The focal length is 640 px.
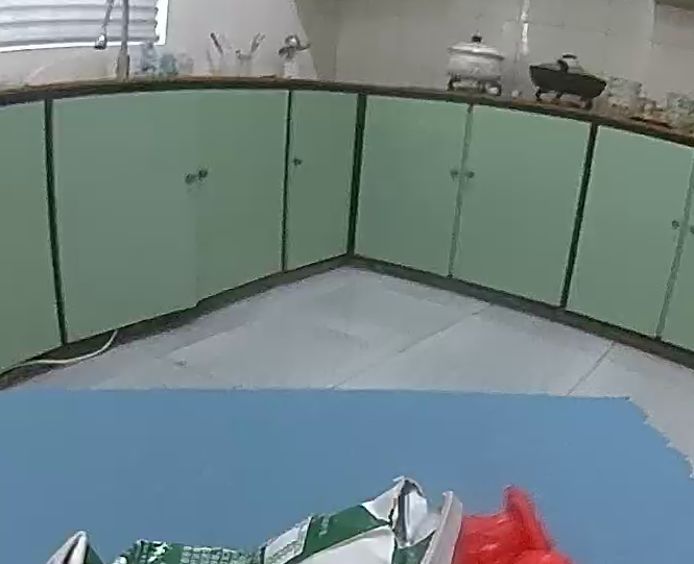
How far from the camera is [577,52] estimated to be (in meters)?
2.448

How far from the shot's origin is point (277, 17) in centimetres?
271.1

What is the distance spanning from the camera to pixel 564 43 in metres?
2.472

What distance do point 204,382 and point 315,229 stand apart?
100.8cm

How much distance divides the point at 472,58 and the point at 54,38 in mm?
1511

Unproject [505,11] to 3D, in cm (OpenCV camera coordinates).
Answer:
(65.4, -122.4, 258.6)

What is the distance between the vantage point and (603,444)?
407mm

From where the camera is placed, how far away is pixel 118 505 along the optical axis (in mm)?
319

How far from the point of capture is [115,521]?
0.305 m

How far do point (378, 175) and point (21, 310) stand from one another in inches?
58.03

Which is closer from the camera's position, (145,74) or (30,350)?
(30,350)

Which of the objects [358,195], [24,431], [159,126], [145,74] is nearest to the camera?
[24,431]

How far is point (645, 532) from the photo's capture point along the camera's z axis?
316 mm

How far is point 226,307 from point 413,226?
801 millimetres

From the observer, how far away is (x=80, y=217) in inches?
63.39

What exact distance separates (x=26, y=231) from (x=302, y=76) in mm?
1727

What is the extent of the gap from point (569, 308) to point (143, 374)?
1437 mm

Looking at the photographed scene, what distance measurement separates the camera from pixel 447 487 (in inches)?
13.90

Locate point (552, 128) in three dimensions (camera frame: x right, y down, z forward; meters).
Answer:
(0.683, -0.559, 2.098)

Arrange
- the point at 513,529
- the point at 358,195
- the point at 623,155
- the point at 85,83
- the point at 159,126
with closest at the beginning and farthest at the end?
the point at 513,529 < the point at 85,83 < the point at 159,126 < the point at 623,155 < the point at 358,195

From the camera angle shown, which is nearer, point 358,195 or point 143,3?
point 143,3

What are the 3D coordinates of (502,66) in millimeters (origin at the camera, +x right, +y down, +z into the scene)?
(597, -900, 2442)

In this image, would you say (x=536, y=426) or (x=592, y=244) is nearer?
(x=536, y=426)
